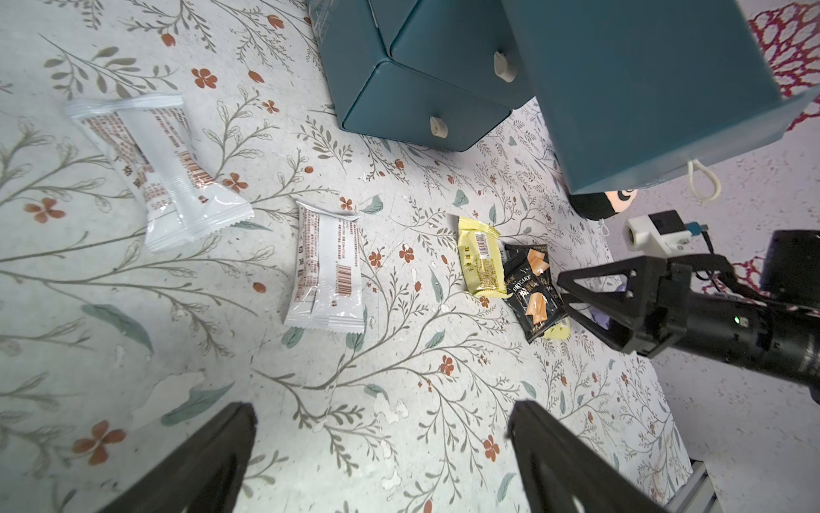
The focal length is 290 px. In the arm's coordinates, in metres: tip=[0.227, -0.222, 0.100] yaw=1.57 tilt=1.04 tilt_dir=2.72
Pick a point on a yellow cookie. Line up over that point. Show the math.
Yellow cookie: pixel (481, 257)
Going straight down, the gripper lands at: (297, 408)
Error right in the image: about 0.168 m
Error up in the image: about 0.127 m
Image right, in the arm's axes = (cos(yaw), sin(yaw)) = (cos(1.57), sin(1.57)) = (0.001, 1.000)
Image up, in the arm's axes = (-sin(yaw), cos(yaw)) = (-1.000, 0.001)
Move = error right * image right + error up * image up = 0.168 * (0.001, 1.000) + 0.127 * (-1.000, 0.001) = (-0.127, 0.168) m
Goal = tip + move = (0.227, -0.222) + (-0.127, 0.168) = (0.100, -0.054) m
Length of the move = sqrt((-0.127)^2 + 0.168^2) = 0.211 m
Lined up before moving (within 0.02 m)? 0.211 >= 0.02, so no
